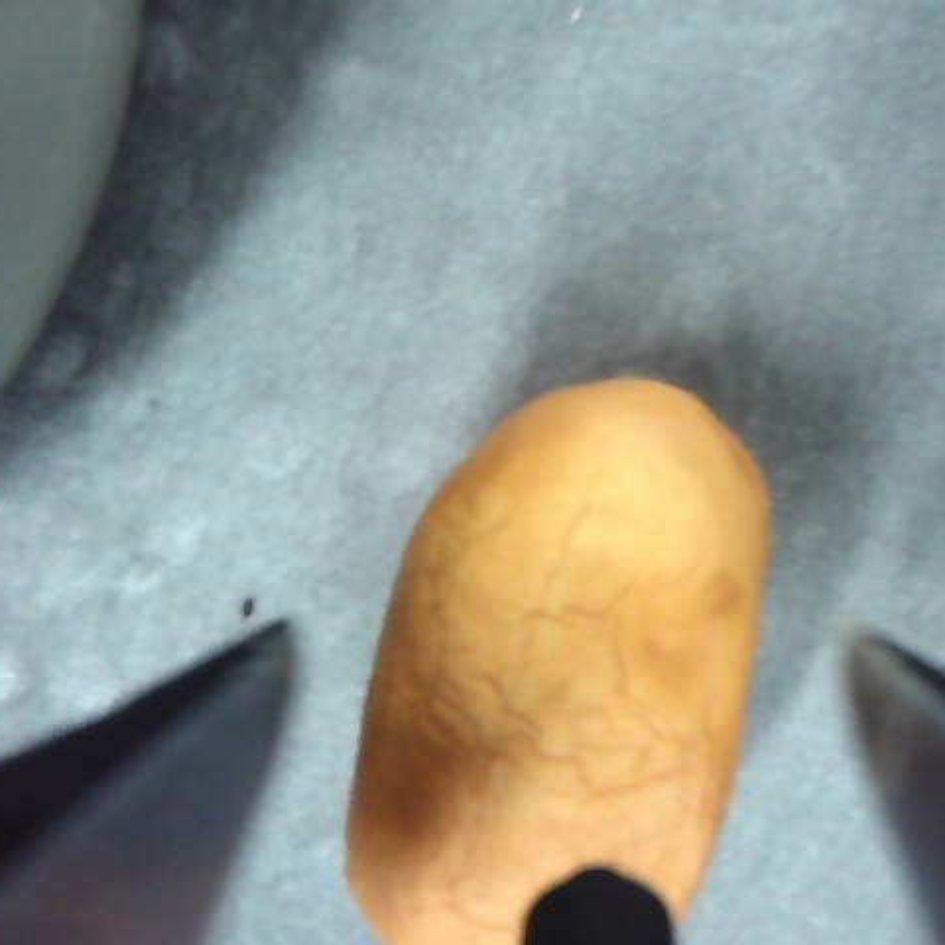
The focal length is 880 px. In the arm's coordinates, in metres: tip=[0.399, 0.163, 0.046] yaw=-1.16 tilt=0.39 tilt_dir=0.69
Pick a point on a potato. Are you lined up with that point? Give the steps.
Potato: at (562, 670)
Spot straight below the gripper: (585, 641)
Error right in the picture ≈ -0.001 m
Error up in the picture ≈ 0.001 m
Picture right, in the arm's axes = (cos(yaw), sin(yaw)) = (cos(-1.16), sin(-1.16)) = (0.399, -0.917)
Picture up, in the arm's axes = (-sin(yaw), cos(yaw)) = (0.917, 0.399)
Move = error right × picture right + error up × picture up = -0.001 × (0.399, -0.917) + 0.001 × (0.917, 0.399) = (0.001, 0.001) m
New position = tip + move = (0.399, 0.163) + (0.001, 0.001) = (0.400, 0.164) m
Distance to move = √(0.001² + 0.001²) = 0.001 m
Lined up (within 0.02 m)? 0.001 < 0.02, so yes
